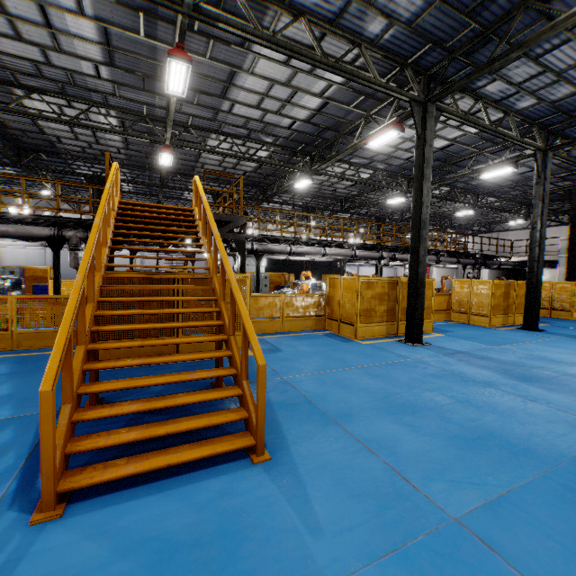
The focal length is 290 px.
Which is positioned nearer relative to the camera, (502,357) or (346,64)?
(502,357)

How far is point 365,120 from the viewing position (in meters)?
12.5

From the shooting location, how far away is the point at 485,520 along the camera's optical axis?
9.14 feet

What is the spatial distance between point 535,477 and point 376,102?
41.2 ft

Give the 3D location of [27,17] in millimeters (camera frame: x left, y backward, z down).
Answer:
(7230, -7992, -7505)

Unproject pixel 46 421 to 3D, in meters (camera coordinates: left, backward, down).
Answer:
(2.22, -2.64, 1.23)

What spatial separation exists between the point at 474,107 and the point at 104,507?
52.2 feet

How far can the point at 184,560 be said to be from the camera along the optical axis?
2.32m

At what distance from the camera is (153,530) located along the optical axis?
8.46 ft

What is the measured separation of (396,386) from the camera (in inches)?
240

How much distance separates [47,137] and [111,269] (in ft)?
42.8

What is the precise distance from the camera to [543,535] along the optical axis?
2.65m

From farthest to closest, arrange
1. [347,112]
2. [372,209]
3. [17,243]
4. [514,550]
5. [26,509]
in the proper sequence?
[372,209] > [17,243] > [347,112] > [26,509] > [514,550]

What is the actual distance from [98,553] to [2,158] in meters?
25.7

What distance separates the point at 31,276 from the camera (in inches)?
709

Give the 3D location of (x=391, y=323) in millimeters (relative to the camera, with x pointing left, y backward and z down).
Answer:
(-3990, -11055, 1365)

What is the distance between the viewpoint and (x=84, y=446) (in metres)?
3.11

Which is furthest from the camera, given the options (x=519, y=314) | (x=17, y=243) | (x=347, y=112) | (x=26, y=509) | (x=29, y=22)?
(x=519, y=314)

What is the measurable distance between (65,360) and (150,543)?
2078mm

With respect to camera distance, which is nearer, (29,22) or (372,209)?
(29,22)

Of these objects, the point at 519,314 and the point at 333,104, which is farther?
the point at 519,314

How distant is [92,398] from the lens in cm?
477

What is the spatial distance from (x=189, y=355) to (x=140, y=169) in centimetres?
2018
